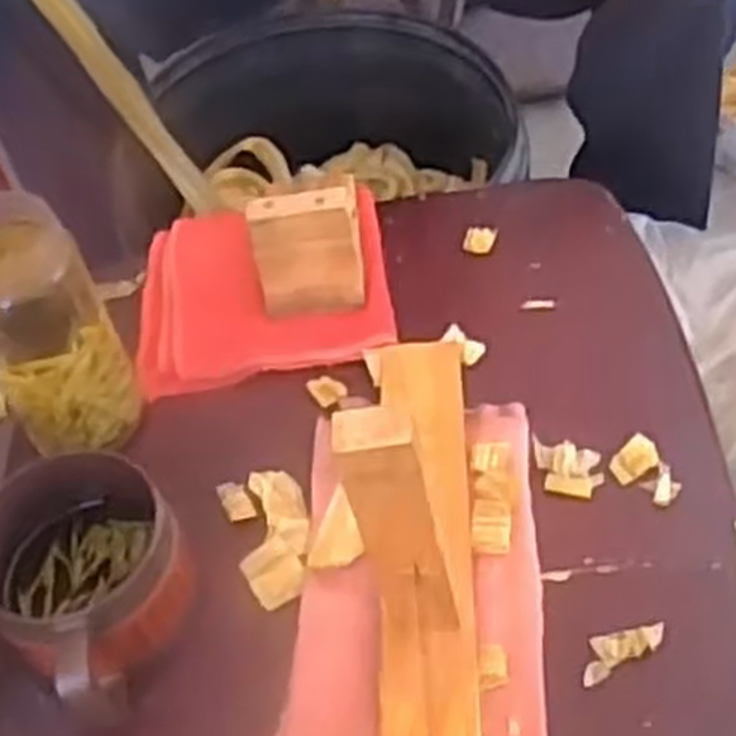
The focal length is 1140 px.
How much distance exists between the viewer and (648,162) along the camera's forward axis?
40.02 inches

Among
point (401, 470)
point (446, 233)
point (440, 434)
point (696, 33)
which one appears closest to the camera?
point (401, 470)

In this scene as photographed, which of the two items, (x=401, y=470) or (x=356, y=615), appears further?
(x=356, y=615)

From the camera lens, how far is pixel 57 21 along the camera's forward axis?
2.801 feet

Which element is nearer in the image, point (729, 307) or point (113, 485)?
point (113, 485)

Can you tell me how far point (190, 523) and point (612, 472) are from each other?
22.7 centimetres

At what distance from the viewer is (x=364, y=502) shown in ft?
1.451

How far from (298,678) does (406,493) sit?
6.08 inches

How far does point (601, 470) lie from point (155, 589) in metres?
0.240

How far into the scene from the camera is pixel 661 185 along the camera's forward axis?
1018mm

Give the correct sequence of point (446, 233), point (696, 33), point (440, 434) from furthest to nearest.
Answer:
point (696, 33), point (446, 233), point (440, 434)

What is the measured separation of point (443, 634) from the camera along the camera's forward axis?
1.709ft

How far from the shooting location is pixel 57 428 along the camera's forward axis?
634 millimetres

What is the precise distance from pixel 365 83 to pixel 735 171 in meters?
0.532

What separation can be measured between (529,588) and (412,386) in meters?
0.135

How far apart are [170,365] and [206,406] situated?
0.041 m

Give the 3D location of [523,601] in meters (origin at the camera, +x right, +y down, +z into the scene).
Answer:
(0.076, 0.114, 0.556)

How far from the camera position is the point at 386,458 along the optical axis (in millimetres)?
427

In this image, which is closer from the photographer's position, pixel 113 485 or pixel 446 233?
pixel 113 485

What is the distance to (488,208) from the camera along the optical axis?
752mm

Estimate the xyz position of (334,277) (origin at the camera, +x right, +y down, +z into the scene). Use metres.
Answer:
(-0.020, -0.054, 0.680)

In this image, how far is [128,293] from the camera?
2.439 feet

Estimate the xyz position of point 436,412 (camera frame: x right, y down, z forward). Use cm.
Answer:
(3.8, 2.4, 62.5)
